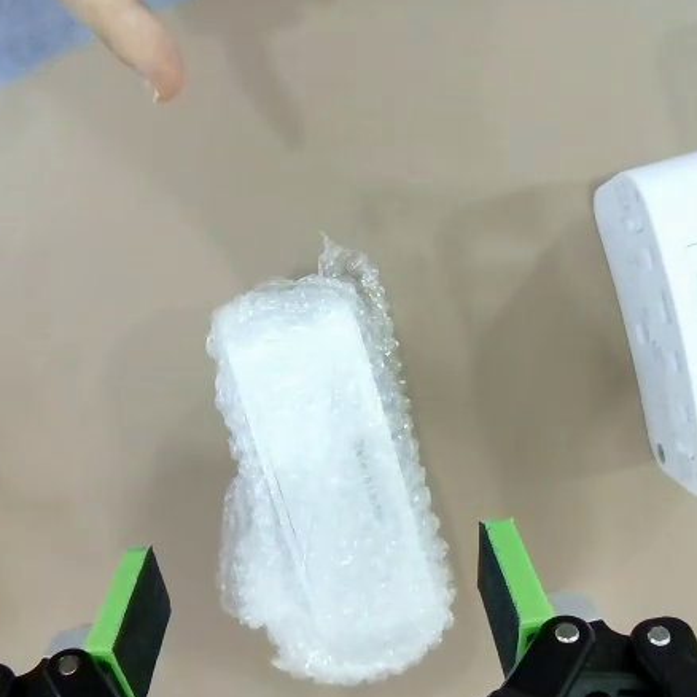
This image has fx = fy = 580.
check: width of the wrapped clock at x=331, y=470 < 4cm? -> No.
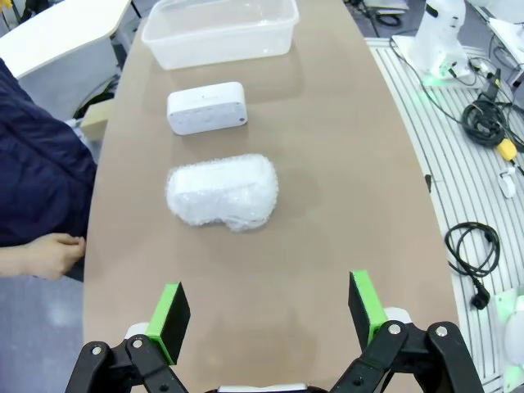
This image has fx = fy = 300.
check: width of the bubble-wrapped clock at x=222, y=191 < 5.6cm? -> No.
